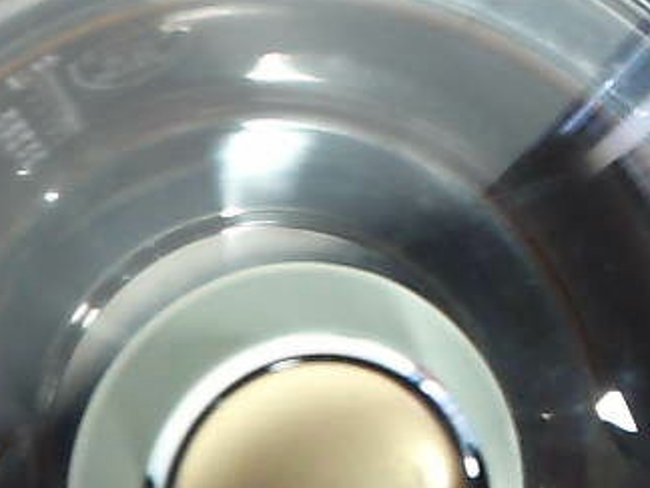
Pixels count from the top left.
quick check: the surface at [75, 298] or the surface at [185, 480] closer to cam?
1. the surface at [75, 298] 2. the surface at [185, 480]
2.
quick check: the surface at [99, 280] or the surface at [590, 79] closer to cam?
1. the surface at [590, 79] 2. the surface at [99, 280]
1.
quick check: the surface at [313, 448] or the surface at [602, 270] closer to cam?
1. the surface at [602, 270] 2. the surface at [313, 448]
2.
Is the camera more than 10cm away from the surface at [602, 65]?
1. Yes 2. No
1.
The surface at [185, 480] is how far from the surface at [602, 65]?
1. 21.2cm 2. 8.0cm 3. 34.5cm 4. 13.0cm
4.
